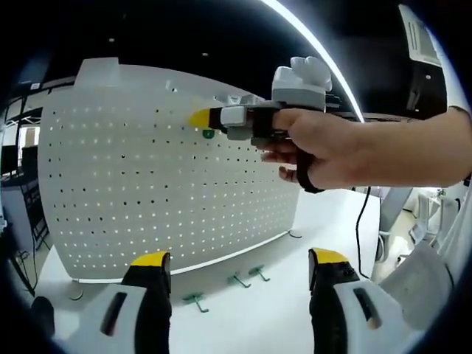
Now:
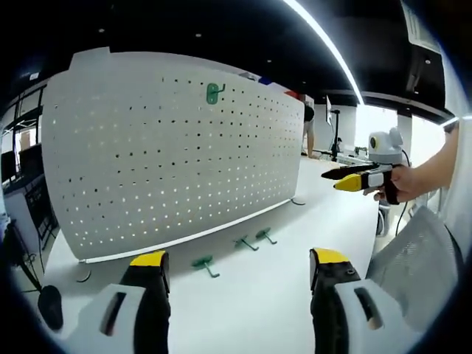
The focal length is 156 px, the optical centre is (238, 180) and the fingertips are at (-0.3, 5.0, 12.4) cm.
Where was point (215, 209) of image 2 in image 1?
[209, 235]
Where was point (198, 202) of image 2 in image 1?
[190, 227]
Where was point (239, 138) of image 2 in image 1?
[237, 162]
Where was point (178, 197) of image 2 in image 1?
[171, 220]
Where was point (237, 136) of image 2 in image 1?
[234, 160]
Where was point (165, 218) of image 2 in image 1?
[156, 241]
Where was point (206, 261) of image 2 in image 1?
[197, 296]
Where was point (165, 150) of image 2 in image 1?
[160, 172]
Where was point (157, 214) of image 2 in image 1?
[148, 235]
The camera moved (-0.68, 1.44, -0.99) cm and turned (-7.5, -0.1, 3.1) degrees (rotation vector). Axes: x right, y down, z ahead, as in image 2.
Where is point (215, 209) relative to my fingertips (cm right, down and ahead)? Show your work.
Match in image 1: (209, 235)
Lens distortion: small
With the camera's turn undone = (209, 235) rotated by (7.5, 0.1, -3.1) degrees = (213, 214)
Shift in y = 214 - 209 = 5 px, too small to triangulate
Estimated depth ~ 36.0 cm
Right of the camera ~ -5.2 cm
Down from the camera ~ 7.0 cm
Offset = (right, down, depth) - fingertips = (-5.2, 7.0, 36.0) - (-0.3, 5.0, 12.4) = (-4.9, 2.0, 23.6) cm
Between the fingers? no
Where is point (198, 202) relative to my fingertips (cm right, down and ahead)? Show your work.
Match in image 1: (190, 227)
Lens distortion: small
With the camera's turn undone = (190, 227) rotated by (7.5, 0.1, -3.1) degrees = (194, 208)
Shift in y = 208 - 202 = 6 px, too small to triangulate
Estimated depth ~ 32.5 cm
Right of the camera ~ -8.6 cm
Down from the camera ~ 4.8 cm
Offset = (right, down, depth) - fingertips = (-8.6, 4.8, 32.5) - (-0.3, 5.0, 12.4) = (-8.3, -0.2, 20.1) cm
Between the fingers? no
